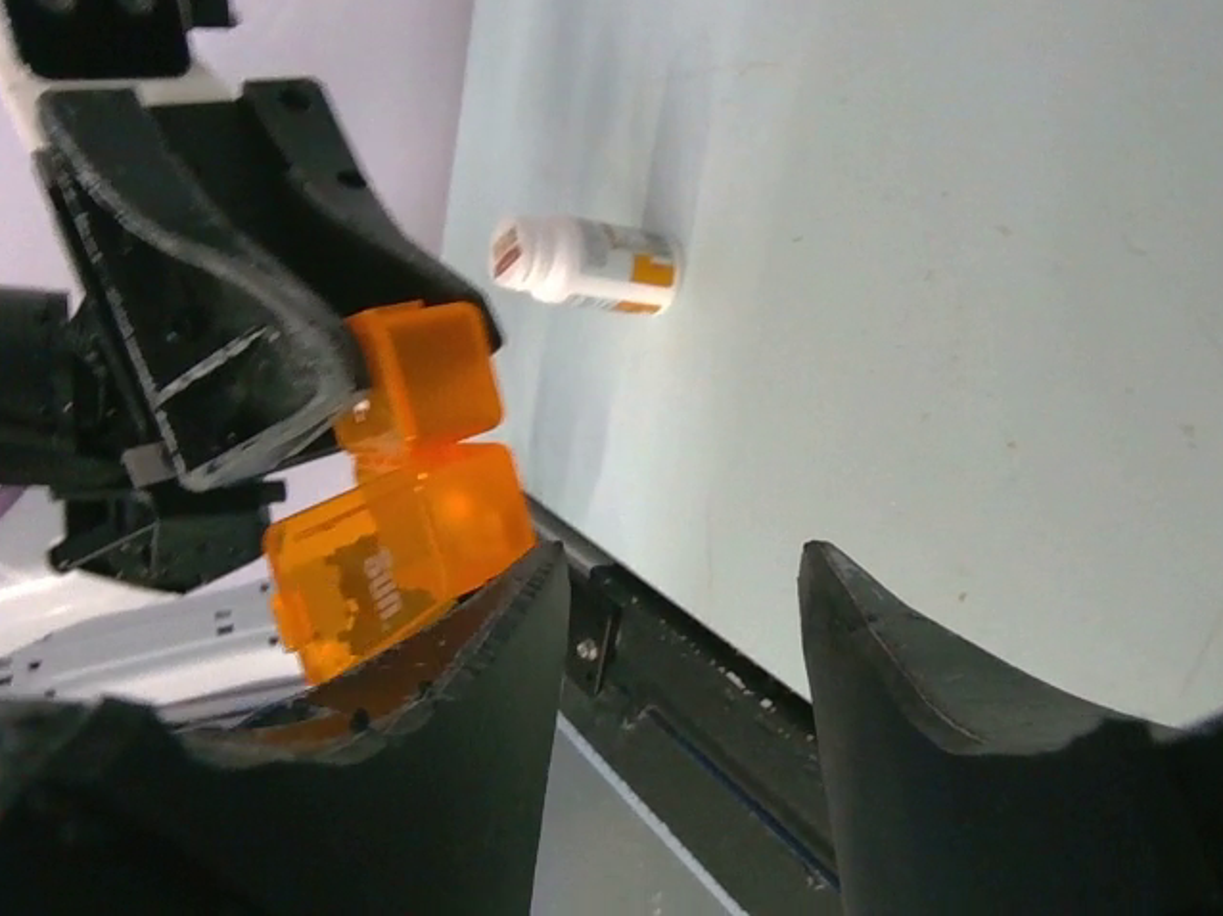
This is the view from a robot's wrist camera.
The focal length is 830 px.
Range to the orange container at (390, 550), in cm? around 16 cm
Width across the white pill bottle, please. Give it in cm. around 5 cm
